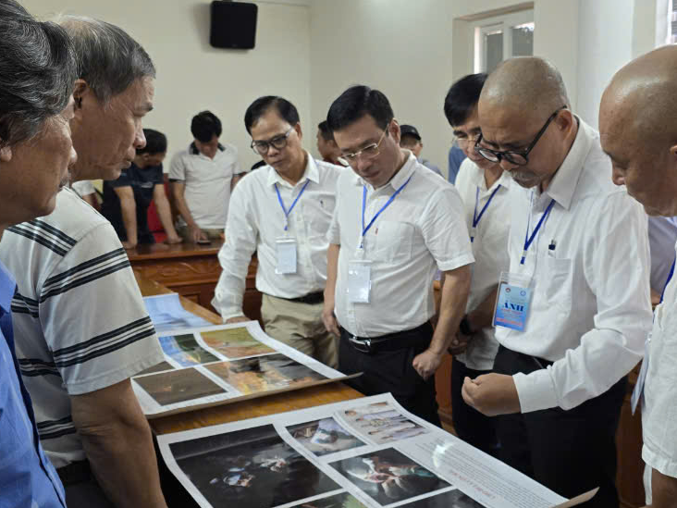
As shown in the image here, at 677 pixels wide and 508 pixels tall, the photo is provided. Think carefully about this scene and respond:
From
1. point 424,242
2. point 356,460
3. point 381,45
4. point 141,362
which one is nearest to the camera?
point 141,362

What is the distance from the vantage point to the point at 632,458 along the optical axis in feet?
8.54

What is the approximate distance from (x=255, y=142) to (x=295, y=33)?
6496mm

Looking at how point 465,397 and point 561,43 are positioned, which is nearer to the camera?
point 465,397

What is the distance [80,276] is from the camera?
114cm

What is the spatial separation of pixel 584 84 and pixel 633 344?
4085 mm

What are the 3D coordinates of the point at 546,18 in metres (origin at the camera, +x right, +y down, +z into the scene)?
(1.61, -1.82, 5.42)

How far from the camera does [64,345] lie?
1.14 metres

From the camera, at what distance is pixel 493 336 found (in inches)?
94.5

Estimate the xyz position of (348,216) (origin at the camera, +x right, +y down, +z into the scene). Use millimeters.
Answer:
(41, -136, 2652)

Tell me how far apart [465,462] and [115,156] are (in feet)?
2.79

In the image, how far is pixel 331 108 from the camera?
99.5 inches

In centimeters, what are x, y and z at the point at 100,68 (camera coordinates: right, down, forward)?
(-38, -30, 123)

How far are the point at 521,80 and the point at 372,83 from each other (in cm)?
639

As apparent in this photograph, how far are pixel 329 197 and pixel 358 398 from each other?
1.49m

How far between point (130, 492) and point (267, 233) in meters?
2.10

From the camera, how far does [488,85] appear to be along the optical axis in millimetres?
1778

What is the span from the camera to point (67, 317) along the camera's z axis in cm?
114

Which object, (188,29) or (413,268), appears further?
(188,29)

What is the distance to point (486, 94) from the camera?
1.77 metres

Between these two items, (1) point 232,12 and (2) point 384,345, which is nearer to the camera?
(2) point 384,345

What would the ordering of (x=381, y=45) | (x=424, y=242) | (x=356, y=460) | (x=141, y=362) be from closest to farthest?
(x=141, y=362) < (x=356, y=460) < (x=424, y=242) < (x=381, y=45)

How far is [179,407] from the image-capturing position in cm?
173
